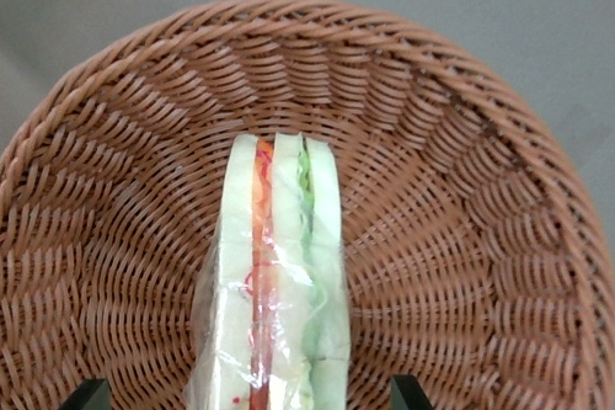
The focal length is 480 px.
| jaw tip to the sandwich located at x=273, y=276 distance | 1.3 inches |
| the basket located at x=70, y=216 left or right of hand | left |
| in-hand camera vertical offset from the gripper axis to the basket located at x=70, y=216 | up by 1.3 inches |
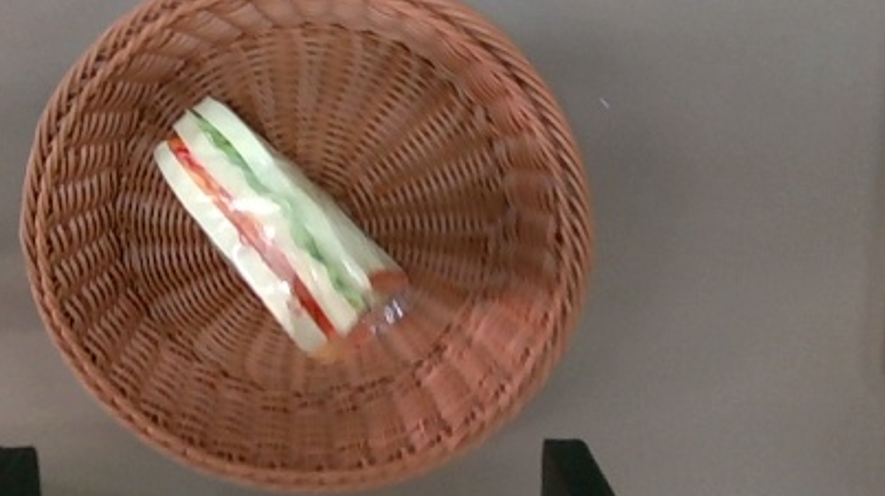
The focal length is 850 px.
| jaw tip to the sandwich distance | 9.5 inches |
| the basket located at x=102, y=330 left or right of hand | left |
